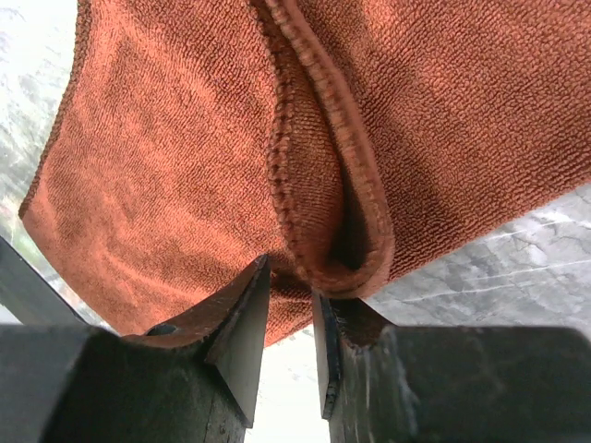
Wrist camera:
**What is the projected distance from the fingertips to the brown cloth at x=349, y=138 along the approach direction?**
1.0 centimetres

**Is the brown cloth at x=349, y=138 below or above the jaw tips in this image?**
Above

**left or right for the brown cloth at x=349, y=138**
Right

